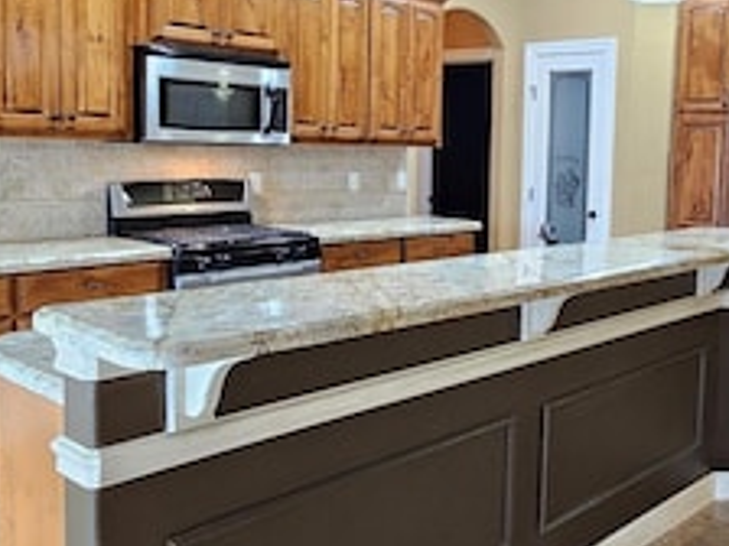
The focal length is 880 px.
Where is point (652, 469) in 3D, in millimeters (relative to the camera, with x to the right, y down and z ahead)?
(1001, 674, 2950)

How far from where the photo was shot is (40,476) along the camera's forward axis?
6.17ft

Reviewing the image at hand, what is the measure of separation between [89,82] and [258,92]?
78cm

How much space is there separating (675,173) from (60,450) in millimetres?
4586

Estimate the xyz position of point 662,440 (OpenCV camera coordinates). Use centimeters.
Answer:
(105, 58, 299)

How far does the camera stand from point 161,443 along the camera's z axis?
1.73 metres

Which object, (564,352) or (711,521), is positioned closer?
(564,352)

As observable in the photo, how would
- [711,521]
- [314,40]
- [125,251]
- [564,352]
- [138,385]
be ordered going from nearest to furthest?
1. [138,385]
2. [564,352]
3. [711,521]
4. [125,251]
5. [314,40]

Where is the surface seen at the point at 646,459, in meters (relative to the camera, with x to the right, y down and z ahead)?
(0.97, 0.63, 2.92)

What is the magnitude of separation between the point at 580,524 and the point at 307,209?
9.36ft

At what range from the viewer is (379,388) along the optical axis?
203 cm

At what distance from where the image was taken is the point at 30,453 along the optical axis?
1.93m

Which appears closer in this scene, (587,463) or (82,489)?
(82,489)

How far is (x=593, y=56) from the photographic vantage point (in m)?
5.66

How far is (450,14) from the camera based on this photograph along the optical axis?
6.13 meters

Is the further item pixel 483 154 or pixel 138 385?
pixel 483 154

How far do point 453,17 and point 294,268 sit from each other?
2.93 metres

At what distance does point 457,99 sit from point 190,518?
5607mm

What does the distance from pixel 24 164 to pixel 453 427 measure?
2662 millimetres

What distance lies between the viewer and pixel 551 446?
8.32 ft

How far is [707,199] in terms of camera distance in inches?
206

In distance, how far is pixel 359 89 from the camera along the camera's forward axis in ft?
16.1

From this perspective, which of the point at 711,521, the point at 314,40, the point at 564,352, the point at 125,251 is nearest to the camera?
the point at 564,352
